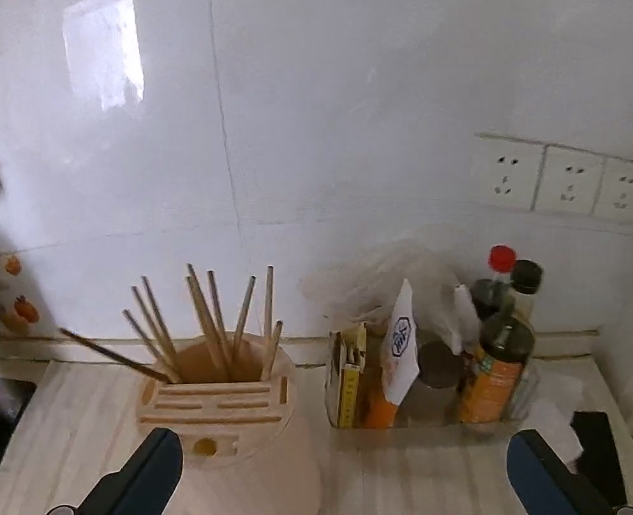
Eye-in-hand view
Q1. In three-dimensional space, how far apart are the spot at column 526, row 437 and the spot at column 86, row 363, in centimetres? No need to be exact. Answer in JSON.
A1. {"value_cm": 69}

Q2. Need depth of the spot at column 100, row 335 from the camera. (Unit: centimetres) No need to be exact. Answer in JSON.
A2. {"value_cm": 57}

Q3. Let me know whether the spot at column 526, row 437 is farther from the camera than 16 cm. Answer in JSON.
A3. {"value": false}

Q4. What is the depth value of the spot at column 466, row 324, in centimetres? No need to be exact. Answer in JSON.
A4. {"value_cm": 39}

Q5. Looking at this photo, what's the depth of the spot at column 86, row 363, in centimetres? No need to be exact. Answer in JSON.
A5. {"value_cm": 59}

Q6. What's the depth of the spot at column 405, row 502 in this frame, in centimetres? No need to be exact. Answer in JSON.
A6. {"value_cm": 37}

